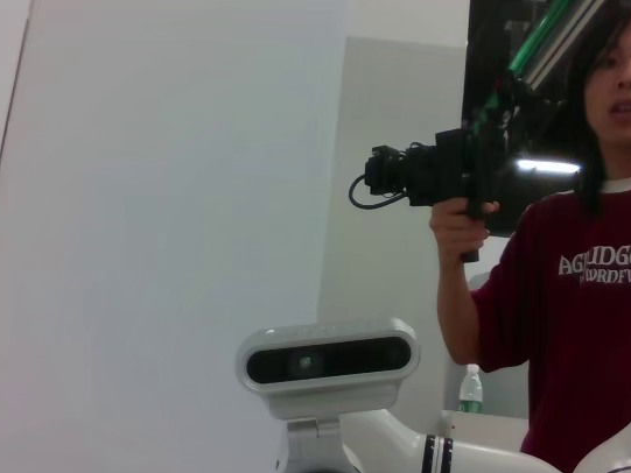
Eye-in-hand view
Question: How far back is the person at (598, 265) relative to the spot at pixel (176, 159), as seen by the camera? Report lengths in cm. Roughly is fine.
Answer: 21 cm

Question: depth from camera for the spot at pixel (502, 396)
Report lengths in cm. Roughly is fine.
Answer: 212 cm

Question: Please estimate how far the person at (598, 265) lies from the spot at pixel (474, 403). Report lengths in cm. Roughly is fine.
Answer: 106 cm

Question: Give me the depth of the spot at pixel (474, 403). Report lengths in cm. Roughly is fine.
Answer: 202 cm

